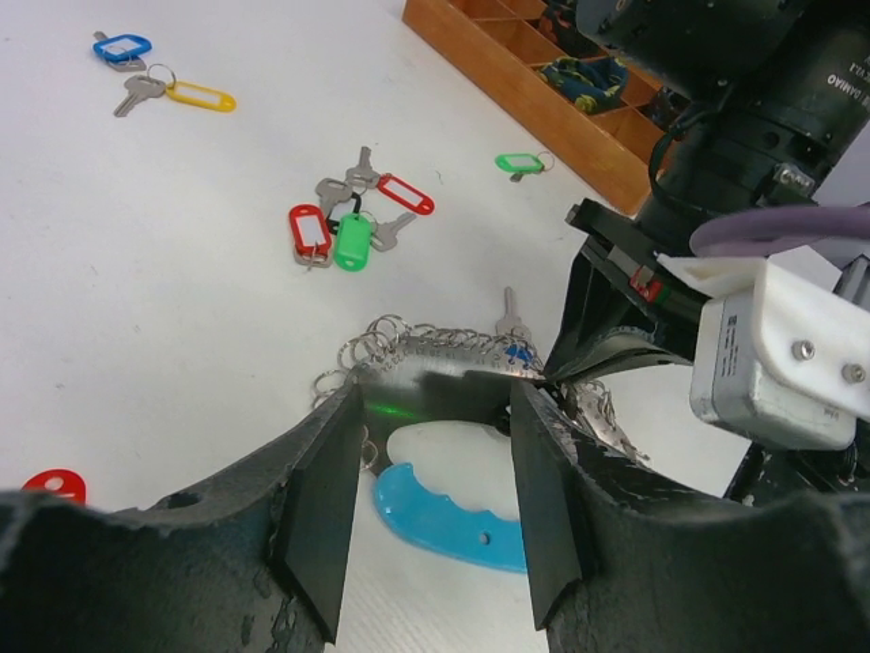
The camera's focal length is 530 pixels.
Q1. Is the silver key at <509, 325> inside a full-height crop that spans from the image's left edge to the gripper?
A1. no

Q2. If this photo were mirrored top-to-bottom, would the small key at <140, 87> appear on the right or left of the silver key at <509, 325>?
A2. left

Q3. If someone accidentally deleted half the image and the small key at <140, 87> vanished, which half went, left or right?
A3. left

